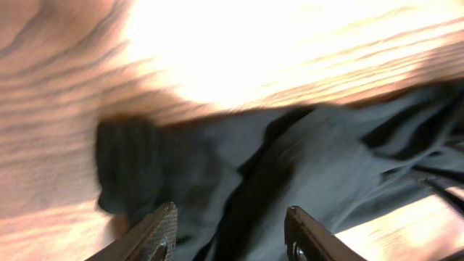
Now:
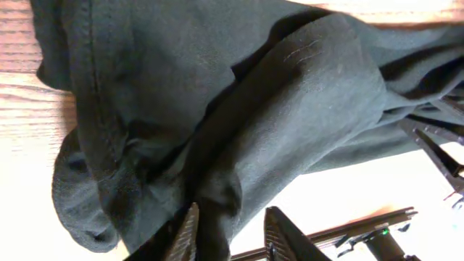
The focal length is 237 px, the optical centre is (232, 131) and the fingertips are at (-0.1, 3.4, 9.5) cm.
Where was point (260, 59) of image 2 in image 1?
[260, 158]
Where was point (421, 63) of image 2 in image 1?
[405, 122]
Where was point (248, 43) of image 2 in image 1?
[248, 148]
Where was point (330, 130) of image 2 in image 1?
[333, 205]
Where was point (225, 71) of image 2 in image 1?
[234, 174]
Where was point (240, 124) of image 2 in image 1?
[248, 222]
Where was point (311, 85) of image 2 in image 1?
[302, 179]
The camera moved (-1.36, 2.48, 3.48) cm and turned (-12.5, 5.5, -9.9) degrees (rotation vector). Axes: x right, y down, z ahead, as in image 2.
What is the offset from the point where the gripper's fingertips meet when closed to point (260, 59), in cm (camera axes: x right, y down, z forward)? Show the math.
Same point in image 1: (260, 158)
Lens distortion: small
Corrected for the turn = (260, 158) rotated by (12.5, -5.5, 9.9) degrees = (237, 109)
Shift in y = 109 - 59 = 50 px
Pixels from centre = 109 - 131 = -22 px
Depth = (focal length × move down - pixels from centre × move ahead) / shift = (237 × 2.48 - (-22) × 3.48) / 50 = (587.76 - (-76.56)) / 50 = 664.32 / 50 = 13.3 cm
Right of the camera = (x - centre x) × depth / focal length = (260 - 232) × 13.3 / 237 = 1.6 cm
Down from the camera = (y - centre y) × depth / focal length = (59 - 131) × 13.3 / 237 = -4.0 cm
From the fingertips = (right, down, depth) - fingertips = (1.6, -4.0, 13.3) - (-0.1, 3.4, 9.5) = (1.7, -7.4, 3.8) cm
Between the fingers? no
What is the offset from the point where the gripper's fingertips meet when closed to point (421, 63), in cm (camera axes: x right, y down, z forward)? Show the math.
Same point in image 1: (405, 122)
Lens distortion: small
Corrected for the turn = (405, 122) rotated by (12.5, -5.5, 9.9) degrees = (378, 99)
Shift in x = 378 - 421 = -43 px
Pixels from centre = 378 - 232 = 146 px
Depth = (focal length × move right - pixels from centre × move ahead) / shift = (237 × (-1.36) - 146 × 3.48) / (-43) = (-322.32 - 508.08) / (-43) = -830.4 / (-43) = 19.3 cm
Right of the camera ≈ 15.6 cm
Down from the camera ≈ -5.6 cm
From the fingertips = (right, down, depth) - fingertips = (15.6, -5.6, 19.3) - (-0.1, 3.4, 9.5) = (15.7, -9.0, 9.8) cm
Between the fingers? no
